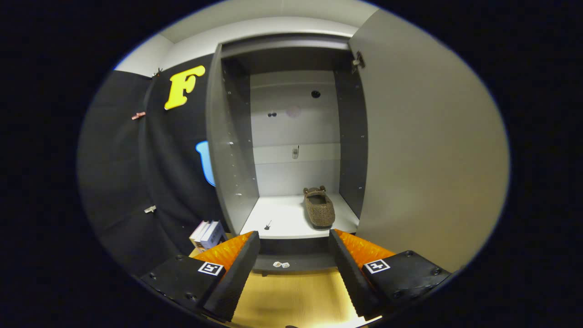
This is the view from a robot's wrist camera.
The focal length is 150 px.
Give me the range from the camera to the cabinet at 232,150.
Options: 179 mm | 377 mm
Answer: 377 mm
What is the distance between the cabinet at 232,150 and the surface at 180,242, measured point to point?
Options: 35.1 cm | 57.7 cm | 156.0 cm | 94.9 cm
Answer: 94.9 cm
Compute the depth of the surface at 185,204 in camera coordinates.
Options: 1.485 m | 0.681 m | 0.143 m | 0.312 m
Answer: 0.681 m
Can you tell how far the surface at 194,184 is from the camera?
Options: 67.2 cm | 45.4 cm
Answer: 67.2 cm
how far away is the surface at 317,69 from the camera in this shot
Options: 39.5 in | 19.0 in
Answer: 19.0 in
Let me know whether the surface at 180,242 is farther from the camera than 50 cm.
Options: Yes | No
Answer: Yes
